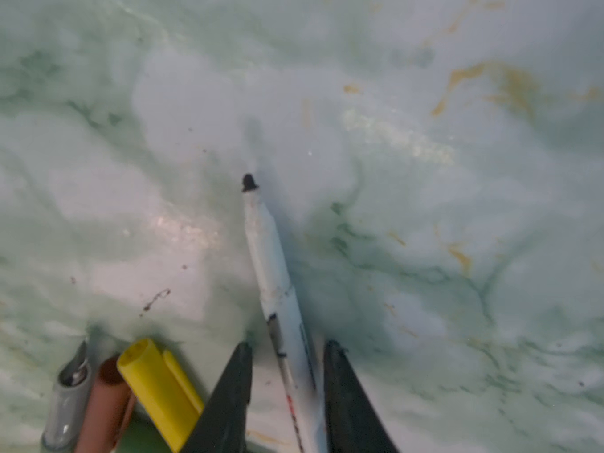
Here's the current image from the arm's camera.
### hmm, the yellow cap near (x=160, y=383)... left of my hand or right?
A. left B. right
A

